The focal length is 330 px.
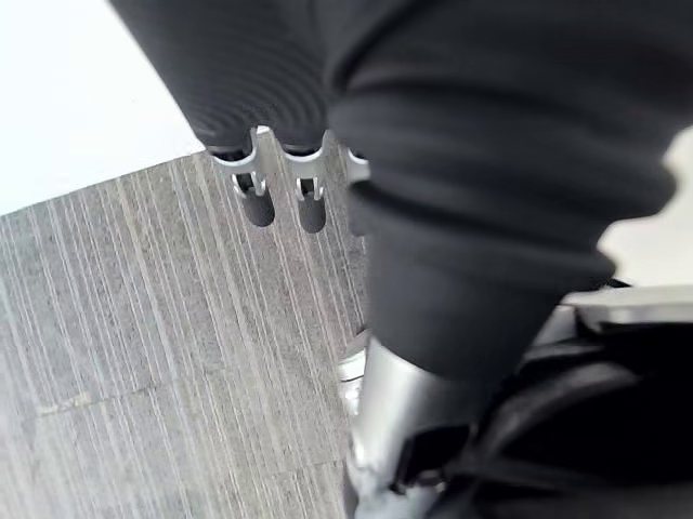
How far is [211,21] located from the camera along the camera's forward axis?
66 millimetres

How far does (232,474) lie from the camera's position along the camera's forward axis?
21.72 inches

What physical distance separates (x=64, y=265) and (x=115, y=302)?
10.3 cm

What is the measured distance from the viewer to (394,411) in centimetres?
6.5

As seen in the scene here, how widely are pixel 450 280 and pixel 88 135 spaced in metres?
0.596

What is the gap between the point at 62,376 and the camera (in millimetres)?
542

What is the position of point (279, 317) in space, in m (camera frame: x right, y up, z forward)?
(-0.133, -0.081, 0.542)

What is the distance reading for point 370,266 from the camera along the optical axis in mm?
64

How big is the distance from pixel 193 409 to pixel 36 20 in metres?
0.531

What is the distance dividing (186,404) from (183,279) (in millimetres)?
210

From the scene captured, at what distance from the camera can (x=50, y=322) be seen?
538 mm

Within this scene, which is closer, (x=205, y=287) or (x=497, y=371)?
(x=497, y=371)

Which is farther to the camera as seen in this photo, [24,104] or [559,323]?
[24,104]

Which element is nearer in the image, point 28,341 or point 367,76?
point 367,76

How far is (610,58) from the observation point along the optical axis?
0.044 metres

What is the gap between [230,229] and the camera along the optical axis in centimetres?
53.5

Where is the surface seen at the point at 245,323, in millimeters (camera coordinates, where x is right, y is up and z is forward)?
(-190, -92, 542)
